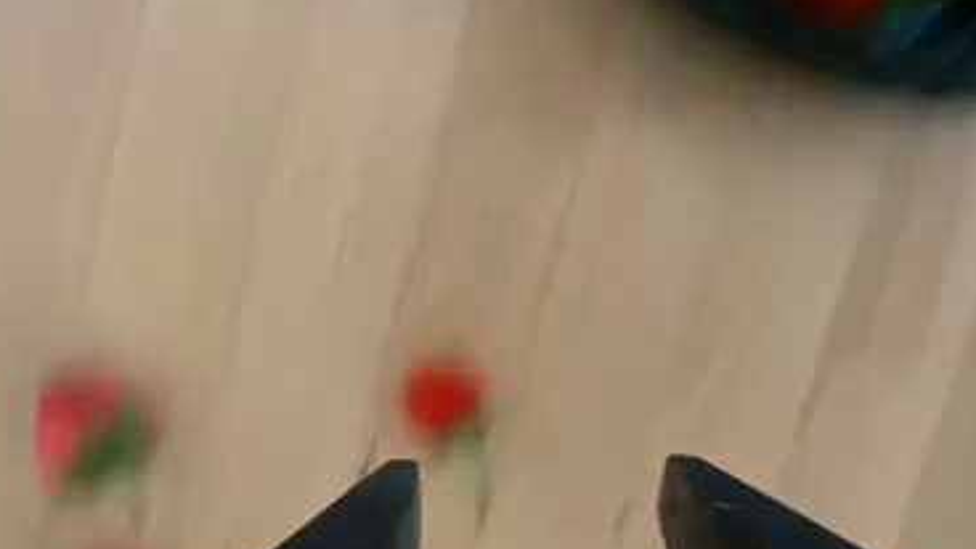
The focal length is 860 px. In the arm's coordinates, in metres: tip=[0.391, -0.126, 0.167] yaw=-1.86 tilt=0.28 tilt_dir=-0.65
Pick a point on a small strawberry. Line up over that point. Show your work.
Small strawberry: at (438, 399)
Where the gripper would land: (421, 355)
Error right in the picture ≈ 0.006 m
Error up in the picture ≈ -0.015 m
Picture right, in the arm's axes = (cos(yaw), sin(yaw)) = (cos(-1.86), sin(-1.86)) = (-0.285, -0.958)
Picture up, in the arm's axes = (-sin(yaw), cos(yaw)) = (0.958, -0.285)
Move = error right * picture right + error up * picture up = 0.006 * (-0.285, -0.958) + (-0.015) * (0.958, -0.285) = (-0.016, -0.001) m
New position = tip + move = (0.391, -0.126) + (-0.016, -0.001) = (0.375, -0.127) m
Length of the move = sqrt((-0.016)^2 + (-0.001)^2) = 0.016 m
Lined up before moving (within 0.02 m)? 0.016 < 0.02, so yes
